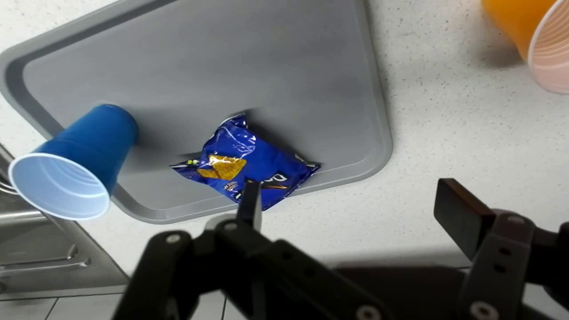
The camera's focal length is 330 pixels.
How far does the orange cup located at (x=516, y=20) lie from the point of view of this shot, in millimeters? Roughly 250 mm.
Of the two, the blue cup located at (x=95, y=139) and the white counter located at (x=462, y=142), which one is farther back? My answer is the white counter.
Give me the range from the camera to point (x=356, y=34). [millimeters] Around 320 mm.
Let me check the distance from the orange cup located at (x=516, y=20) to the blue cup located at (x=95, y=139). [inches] roughly 15.3 in
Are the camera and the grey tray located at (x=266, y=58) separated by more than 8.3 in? Yes
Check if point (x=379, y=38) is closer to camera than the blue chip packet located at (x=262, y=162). Yes
